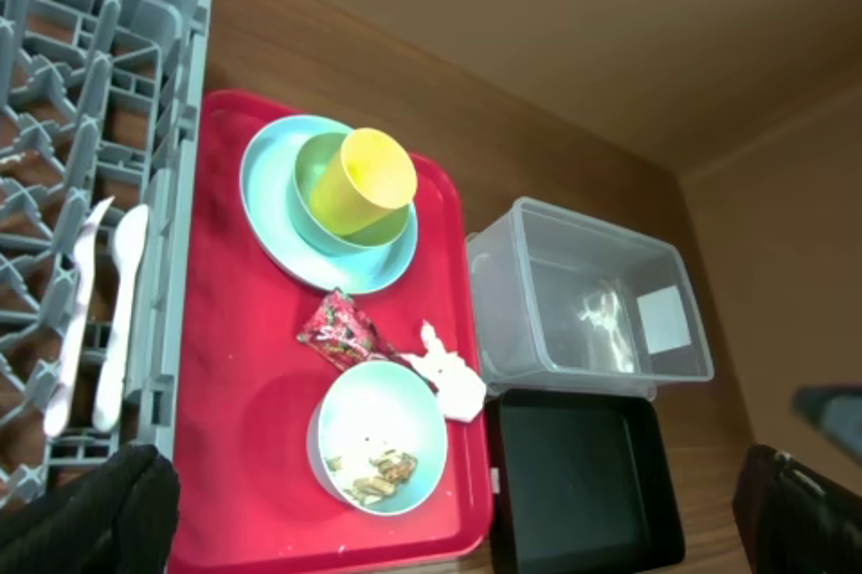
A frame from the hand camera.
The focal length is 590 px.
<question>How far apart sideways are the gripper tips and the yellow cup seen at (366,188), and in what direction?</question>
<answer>left by 2.9 in</answer>
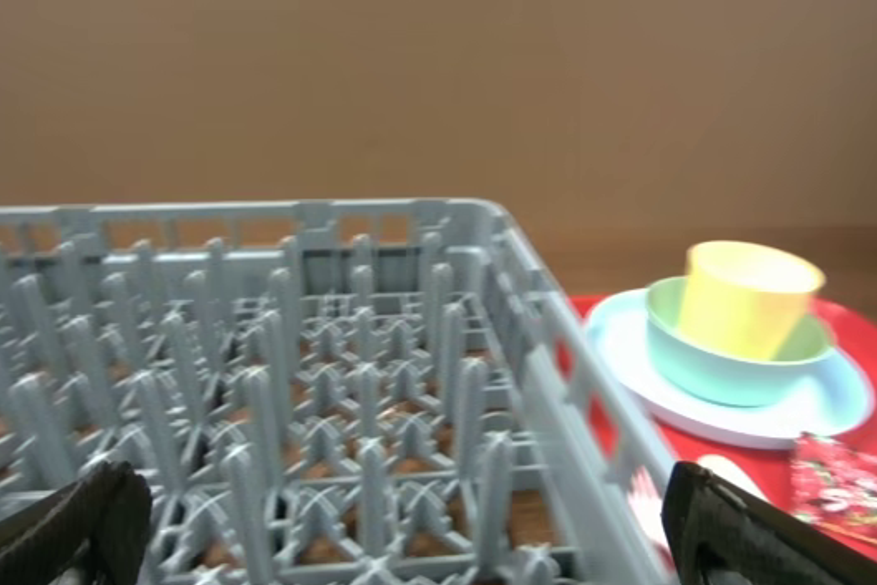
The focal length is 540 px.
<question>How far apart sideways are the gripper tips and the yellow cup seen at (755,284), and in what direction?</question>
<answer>right by 8.7 in</answer>
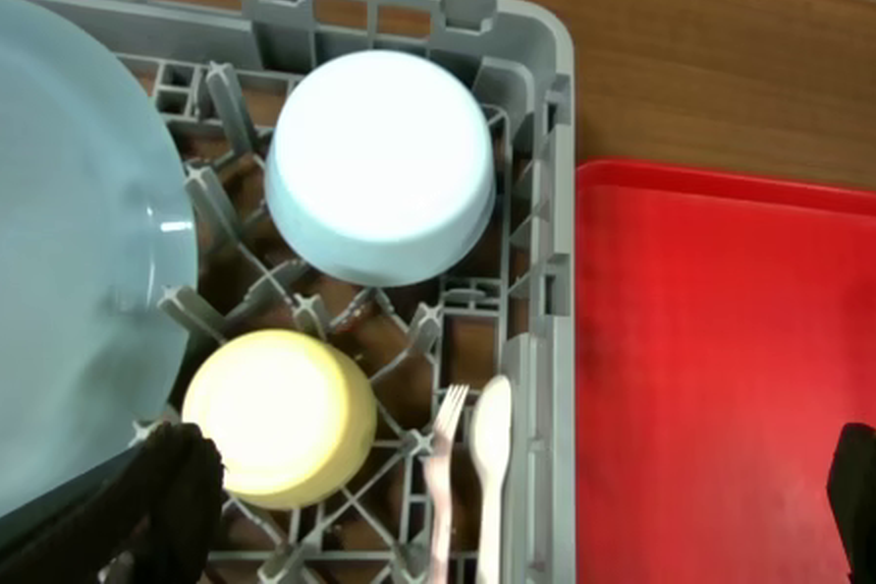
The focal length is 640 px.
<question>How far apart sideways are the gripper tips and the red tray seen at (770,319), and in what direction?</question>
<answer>right by 6.3 in</answer>
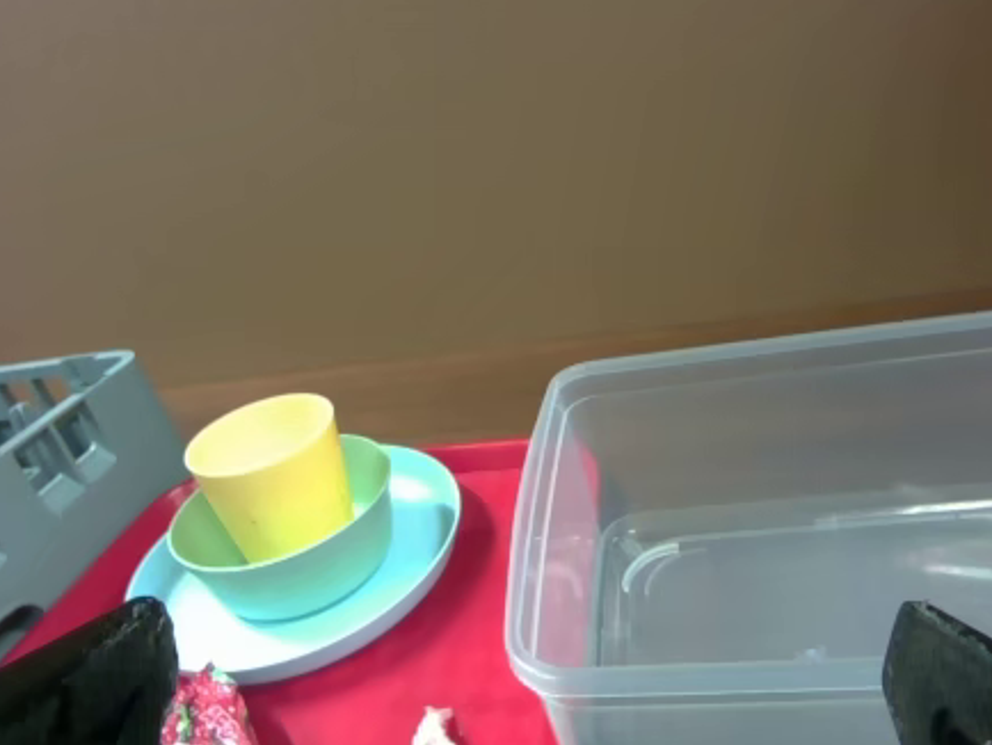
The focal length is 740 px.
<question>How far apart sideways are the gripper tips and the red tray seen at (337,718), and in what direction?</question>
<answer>left by 3.3 in</answer>
